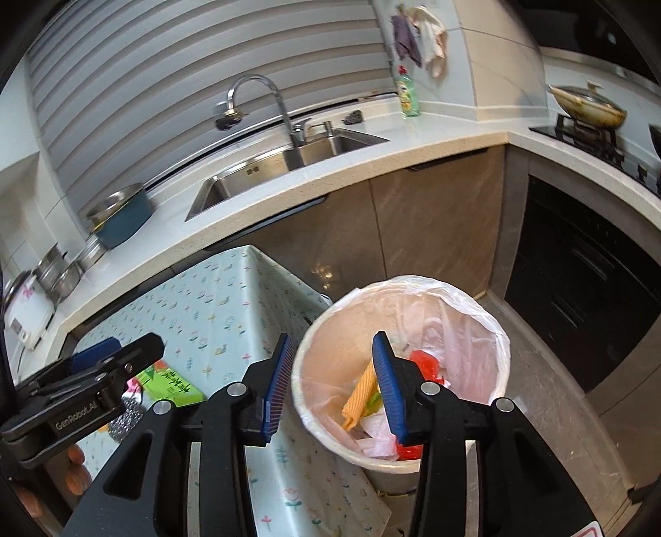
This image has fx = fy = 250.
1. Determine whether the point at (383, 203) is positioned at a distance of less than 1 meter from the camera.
yep
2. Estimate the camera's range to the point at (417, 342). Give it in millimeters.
The camera is 391 millimeters from the point at (417, 342).
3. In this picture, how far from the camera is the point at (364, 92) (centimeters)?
Around 93.1 centimeters.
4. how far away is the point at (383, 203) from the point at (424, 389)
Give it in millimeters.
Roughly 577 millimeters in a straight line.
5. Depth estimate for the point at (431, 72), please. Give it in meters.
That's 0.686 meters.
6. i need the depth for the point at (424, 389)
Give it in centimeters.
That's 7.5 centimeters.
